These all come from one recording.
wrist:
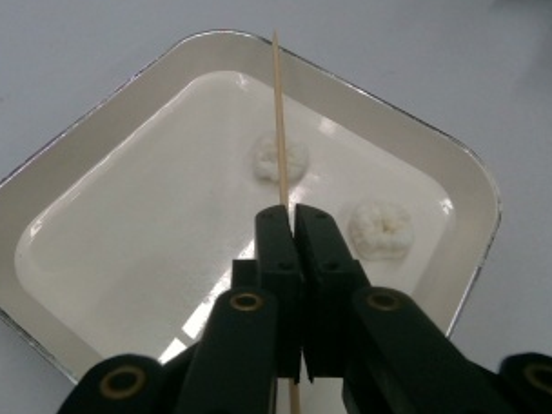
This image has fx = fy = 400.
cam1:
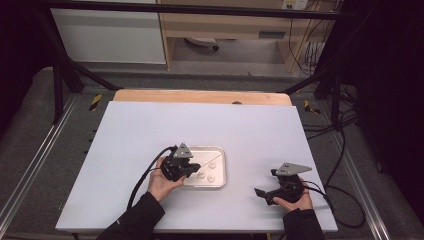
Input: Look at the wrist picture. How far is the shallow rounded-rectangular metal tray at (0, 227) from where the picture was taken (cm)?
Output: 13.6
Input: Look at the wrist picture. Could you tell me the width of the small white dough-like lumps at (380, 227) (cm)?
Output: 2.3
